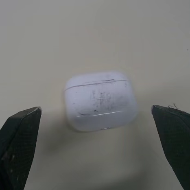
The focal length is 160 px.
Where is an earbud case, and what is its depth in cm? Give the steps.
Position in the image: (99, 101)
Opposite edges: (65, 105), (134, 96)
Apparent size = √((134 - 65)² + (105 - 96)²) = 70 px
Actual size ≈ 4.6 cm
Distance from the camera = focal length × actual size / apparent size = 160 × 4.6 / 70 = 10.5 cm
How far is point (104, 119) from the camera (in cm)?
10.1
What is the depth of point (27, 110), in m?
0.092
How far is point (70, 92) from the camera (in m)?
0.105
